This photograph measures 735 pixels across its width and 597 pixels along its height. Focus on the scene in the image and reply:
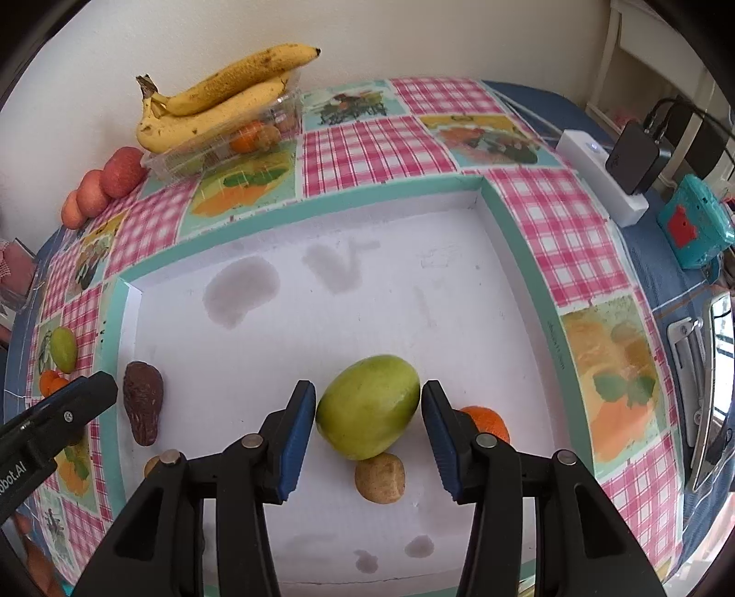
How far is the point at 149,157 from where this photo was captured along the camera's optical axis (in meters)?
0.198

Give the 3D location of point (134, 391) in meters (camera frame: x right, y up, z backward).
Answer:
(-0.145, -0.048, -0.127)

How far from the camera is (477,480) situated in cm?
6.6

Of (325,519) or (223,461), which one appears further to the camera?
(325,519)

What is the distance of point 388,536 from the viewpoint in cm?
11.4

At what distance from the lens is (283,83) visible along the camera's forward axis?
0.208 meters

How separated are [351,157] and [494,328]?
0.584ft

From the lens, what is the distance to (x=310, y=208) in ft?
0.546

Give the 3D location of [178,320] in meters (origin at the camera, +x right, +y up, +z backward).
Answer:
(-0.137, -0.004, -0.173)

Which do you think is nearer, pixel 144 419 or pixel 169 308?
pixel 144 419

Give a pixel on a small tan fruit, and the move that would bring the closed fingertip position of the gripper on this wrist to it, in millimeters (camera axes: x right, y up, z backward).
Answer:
(380, 477), offset (5, -34, 20)

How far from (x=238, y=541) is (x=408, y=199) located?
187 millimetres

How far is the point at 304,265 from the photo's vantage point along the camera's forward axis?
0.583 ft

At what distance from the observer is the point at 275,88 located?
0.202m

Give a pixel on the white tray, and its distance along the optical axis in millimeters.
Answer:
[460, 258], 168 millimeters

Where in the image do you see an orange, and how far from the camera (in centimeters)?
[486, 420], 10.9 centimeters

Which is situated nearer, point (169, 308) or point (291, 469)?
point (291, 469)

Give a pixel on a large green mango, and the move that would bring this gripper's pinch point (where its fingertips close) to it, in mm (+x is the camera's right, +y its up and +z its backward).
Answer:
(367,407), offset (-1, 1, 24)

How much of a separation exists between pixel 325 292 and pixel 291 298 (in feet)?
0.070

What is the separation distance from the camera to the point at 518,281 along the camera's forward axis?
0.149 meters

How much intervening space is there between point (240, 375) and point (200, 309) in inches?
2.41
